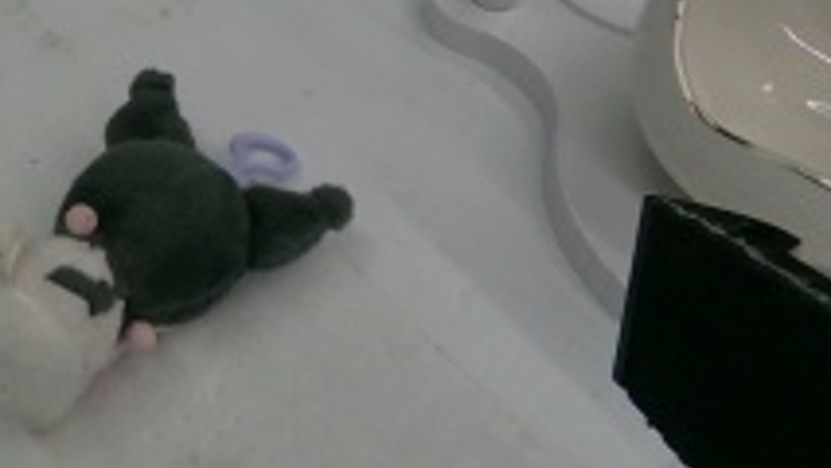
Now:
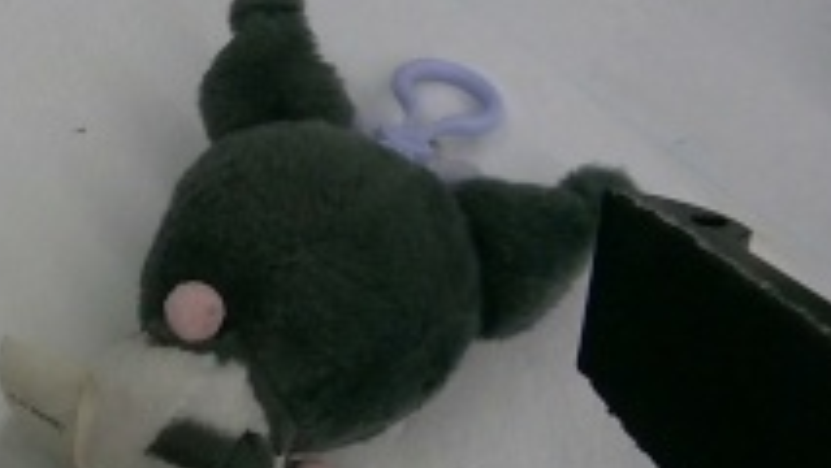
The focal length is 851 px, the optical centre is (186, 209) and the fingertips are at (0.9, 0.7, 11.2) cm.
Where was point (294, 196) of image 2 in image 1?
[143, 168]
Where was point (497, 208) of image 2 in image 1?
[265, 199]
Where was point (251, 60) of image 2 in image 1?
[137, 111]
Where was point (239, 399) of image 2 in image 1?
[99, 265]
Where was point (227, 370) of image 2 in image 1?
[95, 250]
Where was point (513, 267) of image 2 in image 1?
[269, 228]
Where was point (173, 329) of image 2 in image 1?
[68, 226]
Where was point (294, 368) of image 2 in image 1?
[131, 254]
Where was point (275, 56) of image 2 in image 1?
[152, 111]
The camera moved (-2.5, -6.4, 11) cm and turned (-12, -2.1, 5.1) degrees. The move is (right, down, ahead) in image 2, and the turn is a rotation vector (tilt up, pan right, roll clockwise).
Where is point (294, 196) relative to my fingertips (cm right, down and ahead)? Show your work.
Match in image 1: (143, 168)
Lens distortion: small
With the camera's turn undone = (143, 168) rotated by (12, 2.1, -5.1) degrees = (162, -12)
Parallax in y = -12 - 196 = -208 px
Pixels from centre = -12 - 209 = -221 px
Depth = (focal length × move down - pixels from centre × move ahead) / parallax = (851 × (-6.4) - (-221) × 11) / (-208) = (-5446.4 - (-2431)) / (-208) = -3015.4 / (-208) = 14.5 cm
Right of the camera = (x - centre x) × depth / focal length = (294 - 186) × 14.5 / 851 = 1.8 cm
Down from the camera = (y - centre y) × depth / focal length = (196 - 209) × 14.5 / 851 = -0.2 cm
Offset = (right, down, depth) - fingertips = (1.8, -0.2, 14.5) - (0.9, 0.7, 11.2) = (0.9, -0.9, 3.3) cm
Is that point where the fingertips would close? no
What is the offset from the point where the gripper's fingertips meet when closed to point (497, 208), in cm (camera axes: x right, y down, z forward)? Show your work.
Match in image 1: (265, 199)
Lens distortion: small
With the camera's turn undone = (265, 199) rotated by (12, 2.1, -5.1) degrees = (290, 9)
Parallax in x = 290 - 497 = -207 px
Pixels from centre = 290 - 186 = 104 px
Depth = (focal length × move right - pixels from centre × move ahead) / parallax = (851 × (-2.5) - 104 × 11) / (-207) = (-2127.5 - 1144) / (-207) = -3271.5 / (-207) = 15.8 cm
Right of the camera = (x - centre x) × depth / focal length = (497 - 186) × 15.8 / 851 = 5.8 cm
Down from the camera = (y - centre y) × depth / focal length = (208 - 209) × 15.8 / 851 = 0.0 cm
Offset = (right, down, depth) - fingertips = (5.8, 0.0, 15.8) - (0.9, 0.7, 11.2) = (4.9, -0.7, 4.6) cm
Is that point where the fingertips would close? no
